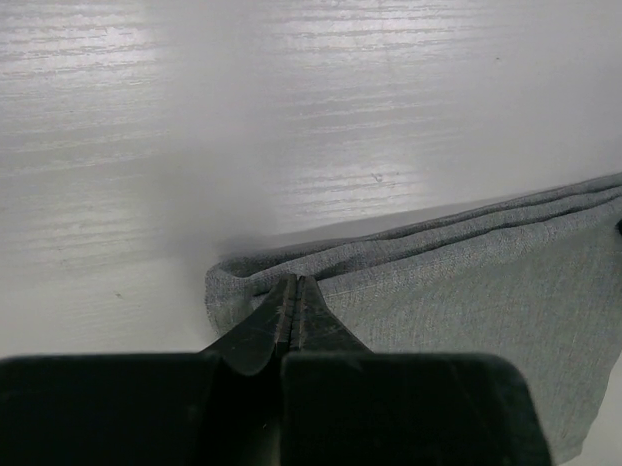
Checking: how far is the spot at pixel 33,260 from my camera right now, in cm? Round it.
Around 15 centimeters.
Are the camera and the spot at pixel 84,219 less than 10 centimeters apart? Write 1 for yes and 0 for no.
0
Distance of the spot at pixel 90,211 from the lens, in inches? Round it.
Around 6 inches.
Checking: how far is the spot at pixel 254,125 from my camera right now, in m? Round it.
Around 0.15 meters.
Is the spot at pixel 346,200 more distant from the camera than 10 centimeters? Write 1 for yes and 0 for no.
1
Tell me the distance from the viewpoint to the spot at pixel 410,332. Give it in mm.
Around 206 millimeters.
